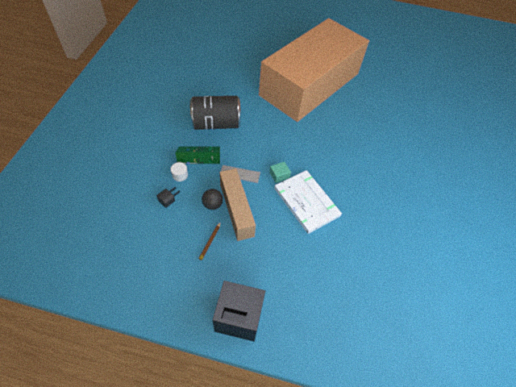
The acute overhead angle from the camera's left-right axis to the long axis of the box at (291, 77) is 47°.
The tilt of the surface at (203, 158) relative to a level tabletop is 90°.
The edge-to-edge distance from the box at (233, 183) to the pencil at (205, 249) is 2.2 cm.
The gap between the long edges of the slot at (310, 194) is 2.3 cm.
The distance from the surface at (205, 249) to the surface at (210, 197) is 10.0 cm.
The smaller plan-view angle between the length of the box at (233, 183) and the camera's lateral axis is 73°.
